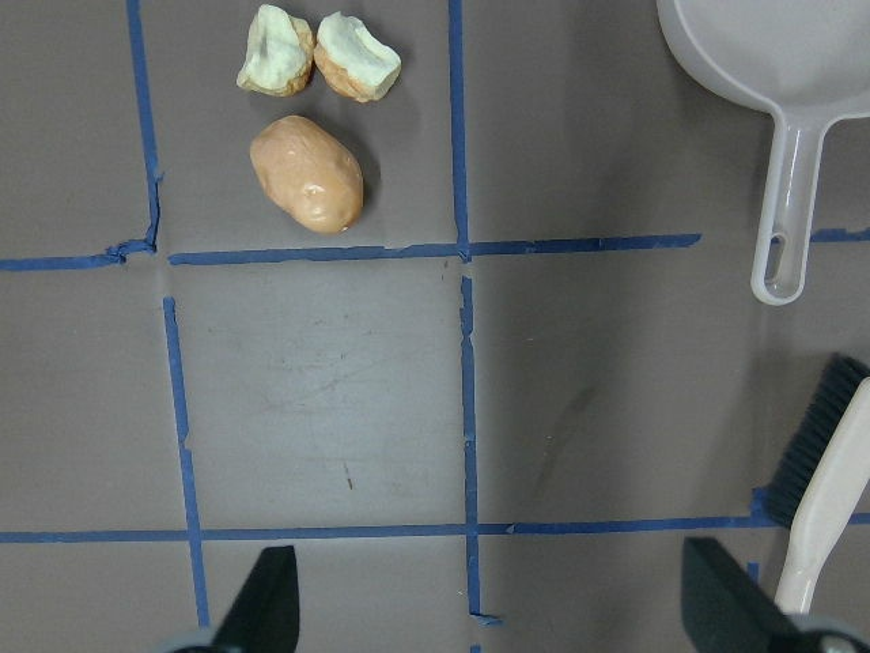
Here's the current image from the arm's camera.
How far to the side of the end effector does the dustpan handle @ 795,153 lie?
Options: 22.1 cm to the left | 22.1 cm to the right
22.1 cm to the right
Looking at the wrist feed, should the fingers be moved up or down to point at the dustpan handle @ 795,153?
Options: up | down
up
how much further does the gripper need to advance to be level with the dustpan handle @ 795,153
Options: 27.4 cm | 108.5 cm | 68.5 cm | 43.3 cm
27.4 cm
